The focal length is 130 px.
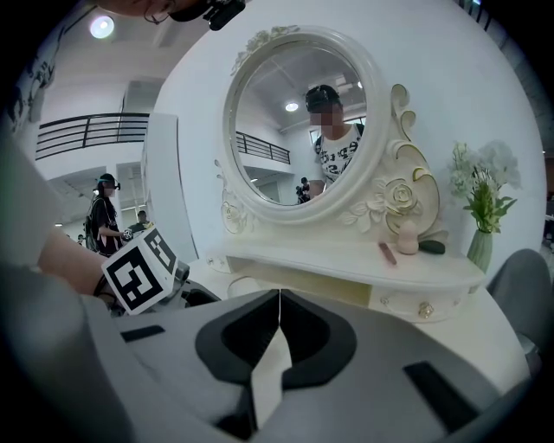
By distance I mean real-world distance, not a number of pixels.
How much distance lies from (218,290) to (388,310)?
39.8cm

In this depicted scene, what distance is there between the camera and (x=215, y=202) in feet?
2.03

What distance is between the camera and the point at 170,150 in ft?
2.70

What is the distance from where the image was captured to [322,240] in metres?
0.32

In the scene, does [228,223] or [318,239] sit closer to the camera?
[318,239]

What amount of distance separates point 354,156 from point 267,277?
38.1cm

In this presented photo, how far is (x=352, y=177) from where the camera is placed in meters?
0.23

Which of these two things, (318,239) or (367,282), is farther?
(318,239)

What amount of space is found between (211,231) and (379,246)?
0.79 meters

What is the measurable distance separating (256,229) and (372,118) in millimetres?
439

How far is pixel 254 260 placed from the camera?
0.30 m

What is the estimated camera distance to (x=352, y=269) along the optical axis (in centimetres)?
18.3

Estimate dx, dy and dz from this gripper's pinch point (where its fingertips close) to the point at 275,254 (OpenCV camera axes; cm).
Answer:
(0.1, 2.1, 18.6)

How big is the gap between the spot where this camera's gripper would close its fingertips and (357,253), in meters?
0.20

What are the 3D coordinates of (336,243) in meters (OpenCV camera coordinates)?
(0.140, 0.051, 0.297)

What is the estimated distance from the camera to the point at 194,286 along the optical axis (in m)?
0.18

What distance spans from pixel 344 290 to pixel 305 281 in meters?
0.10

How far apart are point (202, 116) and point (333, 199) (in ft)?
2.67

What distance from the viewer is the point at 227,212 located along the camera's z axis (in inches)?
19.76

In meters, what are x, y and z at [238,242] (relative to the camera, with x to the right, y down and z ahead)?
(-0.140, 0.071, 0.444)

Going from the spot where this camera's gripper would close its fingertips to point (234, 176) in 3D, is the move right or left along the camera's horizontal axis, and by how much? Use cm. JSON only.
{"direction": "left", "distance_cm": 15.0}

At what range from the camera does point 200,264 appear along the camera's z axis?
0.52m

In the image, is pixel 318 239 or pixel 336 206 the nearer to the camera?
pixel 336 206

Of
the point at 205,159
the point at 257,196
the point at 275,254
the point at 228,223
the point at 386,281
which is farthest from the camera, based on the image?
the point at 205,159

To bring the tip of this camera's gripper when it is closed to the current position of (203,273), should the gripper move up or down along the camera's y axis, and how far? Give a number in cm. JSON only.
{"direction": "down", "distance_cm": 14.2}

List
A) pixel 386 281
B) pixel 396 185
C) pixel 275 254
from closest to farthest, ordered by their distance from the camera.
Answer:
pixel 386 281 → pixel 396 185 → pixel 275 254

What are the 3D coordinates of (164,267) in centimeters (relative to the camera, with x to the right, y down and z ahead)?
(-11.8, 4.7, 10.6)
